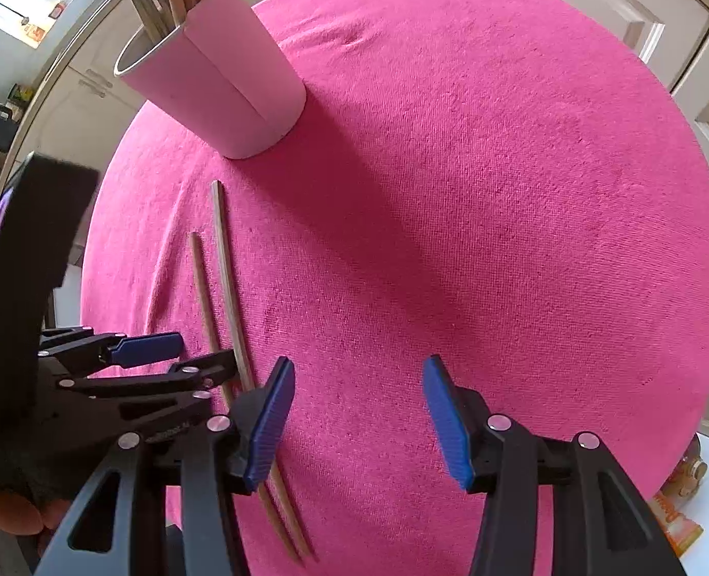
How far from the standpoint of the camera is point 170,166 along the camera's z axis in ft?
0.72

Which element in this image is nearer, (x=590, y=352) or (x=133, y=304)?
(x=590, y=352)

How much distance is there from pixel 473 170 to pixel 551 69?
0.11 metres

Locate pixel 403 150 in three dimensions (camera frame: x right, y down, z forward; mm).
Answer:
(27, -76, 162)

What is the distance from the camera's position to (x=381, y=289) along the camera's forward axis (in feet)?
0.51

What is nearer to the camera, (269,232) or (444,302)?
(444,302)

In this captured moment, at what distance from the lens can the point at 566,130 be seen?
135 millimetres

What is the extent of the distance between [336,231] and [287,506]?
16.4 centimetres

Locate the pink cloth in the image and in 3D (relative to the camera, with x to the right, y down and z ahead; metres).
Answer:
[511, 224], at (0.078, -0.032, 0.141)

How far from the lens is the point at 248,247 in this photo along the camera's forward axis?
0.18m

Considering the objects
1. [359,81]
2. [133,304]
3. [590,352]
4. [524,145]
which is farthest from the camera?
[133,304]

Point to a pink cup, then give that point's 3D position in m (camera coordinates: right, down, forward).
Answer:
(214, 90), at (-0.076, -0.105, 0.133)

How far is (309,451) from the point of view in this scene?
15.5 cm

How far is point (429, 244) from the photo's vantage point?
152 mm

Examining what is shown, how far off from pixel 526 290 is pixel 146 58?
0.700 feet

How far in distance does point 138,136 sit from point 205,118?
0.608ft

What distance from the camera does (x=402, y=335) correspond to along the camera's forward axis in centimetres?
15.0

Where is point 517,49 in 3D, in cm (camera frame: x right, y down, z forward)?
(11.0, -16.3, 14.8)

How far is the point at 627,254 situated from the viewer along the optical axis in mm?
120

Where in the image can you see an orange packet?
(675, 516)
